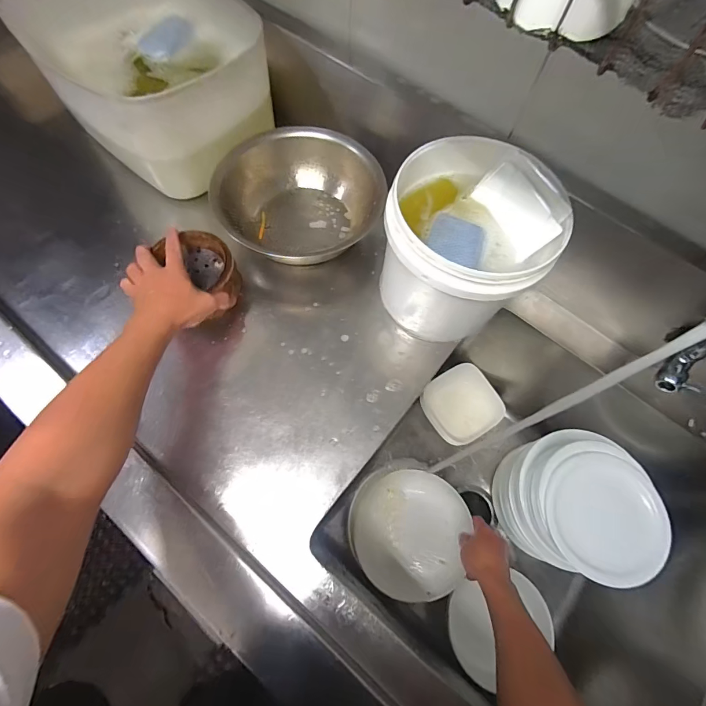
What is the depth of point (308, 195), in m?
0.566
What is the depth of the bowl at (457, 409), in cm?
81.6
